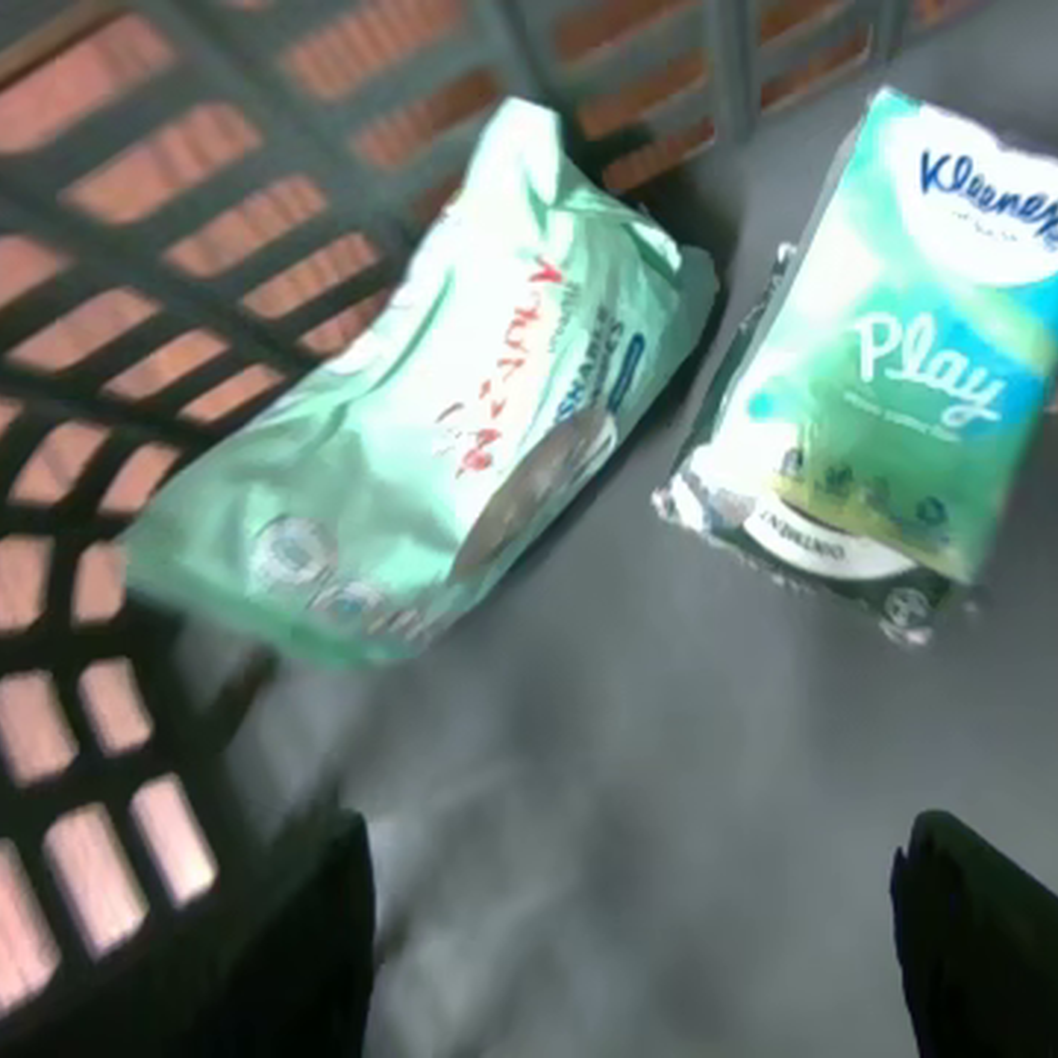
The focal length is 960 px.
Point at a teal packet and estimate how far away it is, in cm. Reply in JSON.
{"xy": [342, 527], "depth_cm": 17.7}
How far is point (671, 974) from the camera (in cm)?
21.9
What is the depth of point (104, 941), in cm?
18.0
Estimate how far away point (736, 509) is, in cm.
18.8
